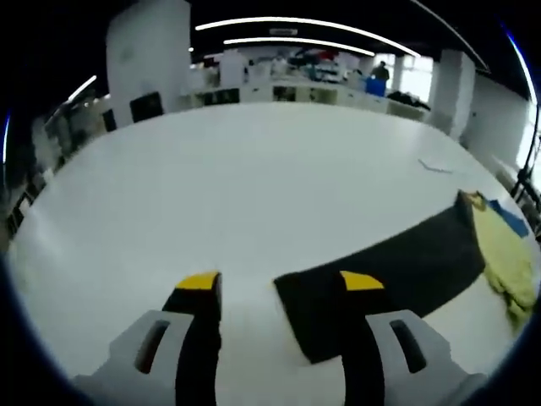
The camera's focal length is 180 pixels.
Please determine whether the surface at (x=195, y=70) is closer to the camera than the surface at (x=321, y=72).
yes

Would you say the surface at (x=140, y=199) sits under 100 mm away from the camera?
no

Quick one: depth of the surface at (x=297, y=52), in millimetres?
around 4319 mm

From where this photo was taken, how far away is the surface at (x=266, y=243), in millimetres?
around 182 mm

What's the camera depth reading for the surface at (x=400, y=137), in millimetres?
around 486 mm

